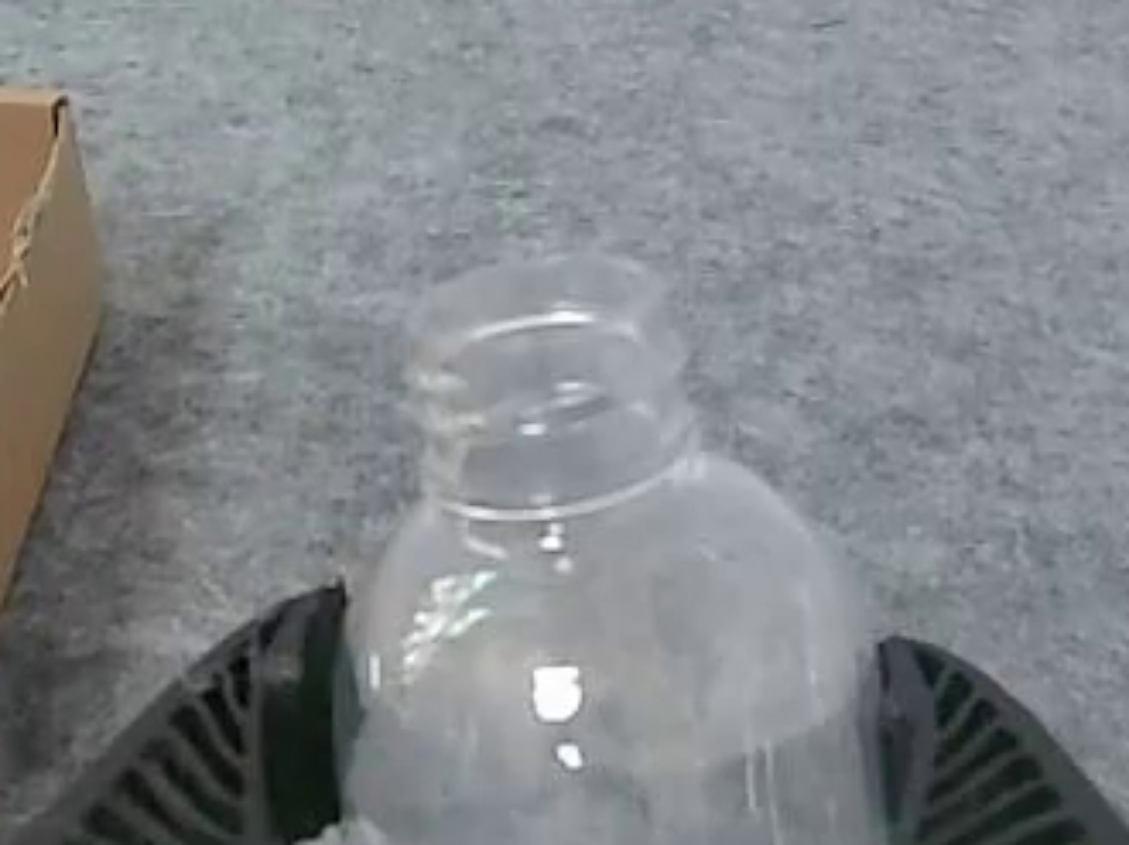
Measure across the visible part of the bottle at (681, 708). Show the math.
True size ~ 4.0 cm
Edge pixels: (354, 708), (870, 708)
Size in the image = 870 - 354 = 516 px
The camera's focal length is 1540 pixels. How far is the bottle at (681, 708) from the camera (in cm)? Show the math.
Depth = focal length * true size / size in the image = 1540 * 4.0 / 516 = 11.9 cm
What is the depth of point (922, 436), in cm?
32.5
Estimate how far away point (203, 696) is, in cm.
11.2
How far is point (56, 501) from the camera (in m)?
0.29
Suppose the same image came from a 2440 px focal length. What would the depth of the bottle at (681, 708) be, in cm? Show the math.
Depth = focal length * true size / size in the image = 2440 * 4.0 / 516 = 18.9 cm
